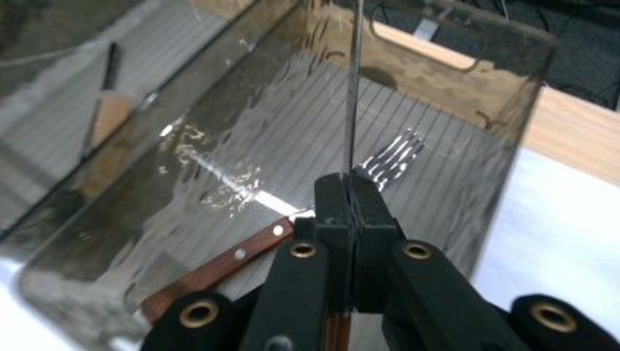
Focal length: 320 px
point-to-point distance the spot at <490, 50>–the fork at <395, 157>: 3.7 inches.
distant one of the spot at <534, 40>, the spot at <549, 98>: The spot at <549, 98>.
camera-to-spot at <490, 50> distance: 8.3 inches.
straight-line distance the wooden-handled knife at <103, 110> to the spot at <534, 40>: 11.7 inches.
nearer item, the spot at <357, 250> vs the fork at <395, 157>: The spot at <357, 250>.
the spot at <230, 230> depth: 8.3 inches.
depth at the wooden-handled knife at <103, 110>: 9.4 inches.
